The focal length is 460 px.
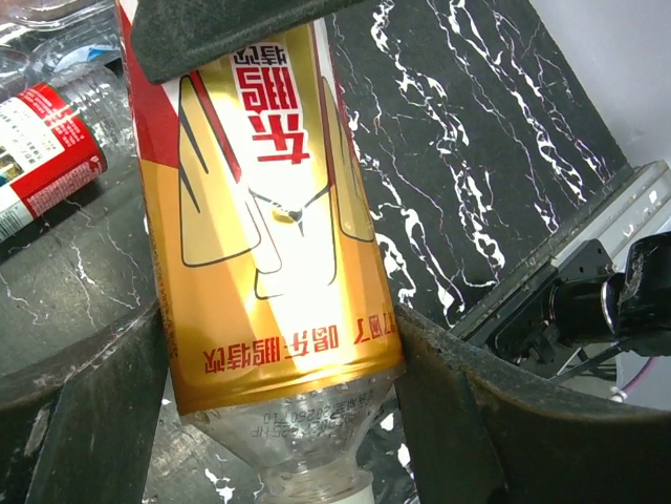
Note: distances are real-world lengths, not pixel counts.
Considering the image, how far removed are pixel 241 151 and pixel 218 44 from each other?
0.082 ft

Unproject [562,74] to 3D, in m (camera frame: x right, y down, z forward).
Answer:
(0.270, -0.213, 0.573)

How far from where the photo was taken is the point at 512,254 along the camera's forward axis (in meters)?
0.47

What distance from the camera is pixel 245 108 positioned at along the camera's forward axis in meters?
0.11

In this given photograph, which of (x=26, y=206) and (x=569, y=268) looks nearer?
(x=26, y=206)

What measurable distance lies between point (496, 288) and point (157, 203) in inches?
15.57

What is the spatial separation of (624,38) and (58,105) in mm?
616

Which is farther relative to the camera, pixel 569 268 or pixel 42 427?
pixel 569 268

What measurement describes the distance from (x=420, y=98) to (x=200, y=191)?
1.286 feet

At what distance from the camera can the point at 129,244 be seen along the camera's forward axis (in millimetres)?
300

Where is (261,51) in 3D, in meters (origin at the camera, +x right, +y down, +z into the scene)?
(-0.020, -0.053, 0.118)

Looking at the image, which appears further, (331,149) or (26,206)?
(26,206)

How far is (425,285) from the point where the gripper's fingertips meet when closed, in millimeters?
280

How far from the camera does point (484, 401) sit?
0.08 metres

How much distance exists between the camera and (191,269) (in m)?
0.11

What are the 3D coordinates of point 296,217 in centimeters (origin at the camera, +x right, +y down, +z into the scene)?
(-1.0, -0.8, 11.2)

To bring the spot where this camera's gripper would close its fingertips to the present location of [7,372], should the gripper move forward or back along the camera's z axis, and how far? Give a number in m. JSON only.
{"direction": "forward", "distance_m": 0.103}

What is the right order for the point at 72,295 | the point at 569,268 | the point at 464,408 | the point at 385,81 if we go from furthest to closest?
1. the point at 569,268
2. the point at 385,81
3. the point at 72,295
4. the point at 464,408

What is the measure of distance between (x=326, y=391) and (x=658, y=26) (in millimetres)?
633

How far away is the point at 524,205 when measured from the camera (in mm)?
493

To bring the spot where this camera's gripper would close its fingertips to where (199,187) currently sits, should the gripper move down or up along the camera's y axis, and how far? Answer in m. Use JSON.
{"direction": "up", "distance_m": 0.036}

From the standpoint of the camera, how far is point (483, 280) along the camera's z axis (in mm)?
444

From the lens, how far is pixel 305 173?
11.6 cm

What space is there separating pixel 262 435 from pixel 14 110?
0.771ft

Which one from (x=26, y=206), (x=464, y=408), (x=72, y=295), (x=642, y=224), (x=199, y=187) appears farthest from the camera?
(x=642, y=224)

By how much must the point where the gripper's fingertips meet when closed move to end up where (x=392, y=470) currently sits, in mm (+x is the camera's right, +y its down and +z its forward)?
(62, 151, 211)

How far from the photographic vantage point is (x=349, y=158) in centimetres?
12.6
